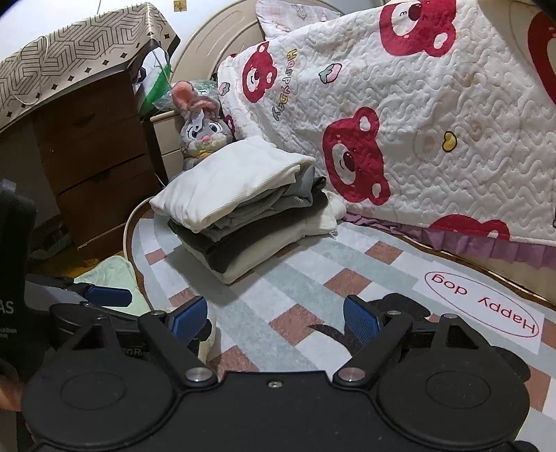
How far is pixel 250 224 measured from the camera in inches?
20.61

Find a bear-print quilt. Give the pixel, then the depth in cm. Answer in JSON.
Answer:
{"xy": [434, 121], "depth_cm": 40.3}

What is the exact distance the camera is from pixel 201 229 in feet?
1.518

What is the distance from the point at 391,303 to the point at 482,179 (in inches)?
11.79

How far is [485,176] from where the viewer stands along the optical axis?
0.358 metres

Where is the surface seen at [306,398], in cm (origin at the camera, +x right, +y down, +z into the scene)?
(0.8, 3.6, 5.2)

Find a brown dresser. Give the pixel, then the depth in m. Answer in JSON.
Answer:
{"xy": [93, 167], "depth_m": 0.623}

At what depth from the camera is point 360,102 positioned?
529mm

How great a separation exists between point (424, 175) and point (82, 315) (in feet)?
1.950

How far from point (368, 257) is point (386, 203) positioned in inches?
6.08

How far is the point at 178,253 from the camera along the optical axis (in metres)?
0.685

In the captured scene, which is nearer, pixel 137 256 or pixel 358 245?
pixel 358 245

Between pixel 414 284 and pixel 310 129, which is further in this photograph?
pixel 310 129

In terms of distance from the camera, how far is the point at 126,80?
1.858 ft

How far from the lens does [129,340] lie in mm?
78

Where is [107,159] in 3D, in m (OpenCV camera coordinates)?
(-0.502, -0.248, 0.642)

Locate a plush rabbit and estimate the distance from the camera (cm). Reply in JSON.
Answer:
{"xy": [201, 128], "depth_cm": 85.7}

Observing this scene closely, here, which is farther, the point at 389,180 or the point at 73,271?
the point at 73,271

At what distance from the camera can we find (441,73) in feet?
1.119

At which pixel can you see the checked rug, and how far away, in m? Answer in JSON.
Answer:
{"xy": [312, 264], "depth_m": 0.556}

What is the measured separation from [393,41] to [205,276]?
687 millimetres
